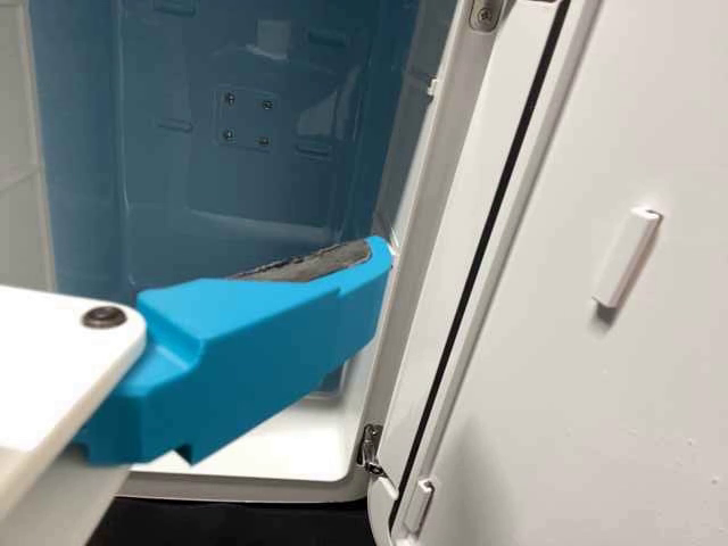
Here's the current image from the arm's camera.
[INFO] distance camera to the door near <592, 286>: 0.177m
[INFO] the spot at <552, 206> depth estimate: 0.190m
[INFO] the spot at <454, 446> observed depth: 0.259m
[INFO] viewer distance to the spot at <463, 404>: 0.249m
[INFO] closest to lens, the spot at <129, 222> or the spot at <83, 104>: the spot at <83, 104>
[INFO] camera range to the spot at <478, 183>: 0.219m
[INFO] distance the spot at <478, 183> to the door near <592, 286>: 0.068m
[INFO] viewer distance to the spot at <697, 248>: 0.144m
